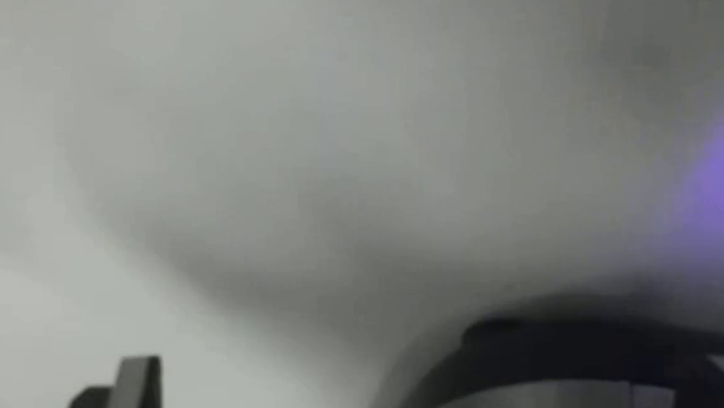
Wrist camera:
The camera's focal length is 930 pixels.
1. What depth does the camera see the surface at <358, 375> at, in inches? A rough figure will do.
8 inches.
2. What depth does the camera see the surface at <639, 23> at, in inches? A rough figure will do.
5 inches.
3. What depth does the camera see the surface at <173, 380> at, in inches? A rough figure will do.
8 inches.
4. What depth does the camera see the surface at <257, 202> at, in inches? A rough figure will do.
7 inches.
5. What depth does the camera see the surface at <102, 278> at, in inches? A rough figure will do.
8 inches.
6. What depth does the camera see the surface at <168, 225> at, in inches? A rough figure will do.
7 inches.
